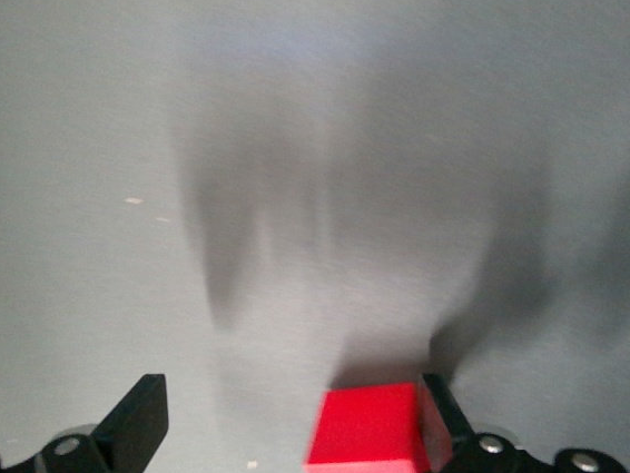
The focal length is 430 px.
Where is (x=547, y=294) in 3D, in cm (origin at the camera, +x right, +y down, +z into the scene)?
(7.2, 1.8, 13.3)

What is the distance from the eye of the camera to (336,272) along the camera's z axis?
0.147 meters

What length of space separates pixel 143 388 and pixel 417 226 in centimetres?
10.2

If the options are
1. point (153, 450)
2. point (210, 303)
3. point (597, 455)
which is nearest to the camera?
point (597, 455)

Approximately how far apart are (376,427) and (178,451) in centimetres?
11.0

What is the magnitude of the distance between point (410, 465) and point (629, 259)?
8.7 centimetres

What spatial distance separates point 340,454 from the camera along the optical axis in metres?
0.132

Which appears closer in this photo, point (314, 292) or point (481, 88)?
point (481, 88)

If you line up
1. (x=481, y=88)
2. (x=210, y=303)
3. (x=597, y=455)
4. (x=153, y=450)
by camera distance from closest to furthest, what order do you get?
1. (x=597, y=455)
2. (x=481, y=88)
3. (x=153, y=450)
4. (x=210, y=303)

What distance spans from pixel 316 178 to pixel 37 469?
0.343 feet

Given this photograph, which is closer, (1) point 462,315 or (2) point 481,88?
(2) point 481,88

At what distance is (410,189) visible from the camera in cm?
13.2

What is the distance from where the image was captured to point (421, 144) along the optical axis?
12.6 centimetres

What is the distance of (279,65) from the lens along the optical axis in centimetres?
12.8

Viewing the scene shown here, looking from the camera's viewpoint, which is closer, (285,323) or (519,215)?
(519,215)

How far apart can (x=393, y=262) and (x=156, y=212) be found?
8.6 cm

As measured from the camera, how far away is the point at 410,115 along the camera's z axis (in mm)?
124

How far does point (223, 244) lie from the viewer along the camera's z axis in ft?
0.505

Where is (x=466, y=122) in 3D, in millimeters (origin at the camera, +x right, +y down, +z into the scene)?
(43, -32, 121)

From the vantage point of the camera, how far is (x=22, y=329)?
7.69 inches

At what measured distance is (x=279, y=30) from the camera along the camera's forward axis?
0.407 ft

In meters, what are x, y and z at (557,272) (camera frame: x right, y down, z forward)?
(0.073, 0.011, 0.130)
